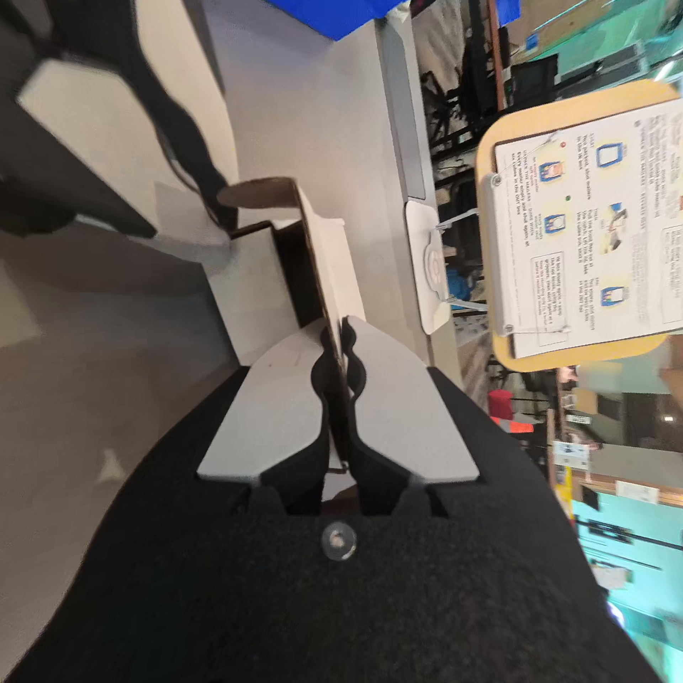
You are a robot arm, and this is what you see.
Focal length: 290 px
Question: 88 centimetres: is the printed instruction sheet at (591, 236) farther than that from the camera? (yes/no)
Answer: no

Question: Tell me the distance from the viewpoint to the spot at pixel (675, 0). (Unit: cm)
Answer: 382.8 centimetres

Question: Depth check: which is nearer the camera, the light wooden board at (554, 107) or the spot at pixel (443, 335)?
Answer: the light wooden board at (554, 107)

